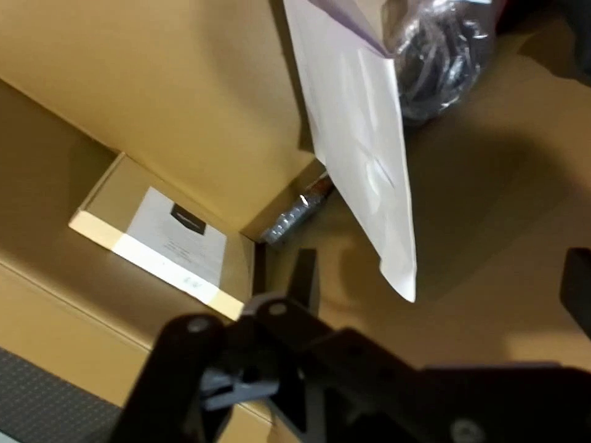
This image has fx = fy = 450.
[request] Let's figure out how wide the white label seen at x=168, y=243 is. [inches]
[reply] 4.9 in
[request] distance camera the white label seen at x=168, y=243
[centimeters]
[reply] 56.3 cm
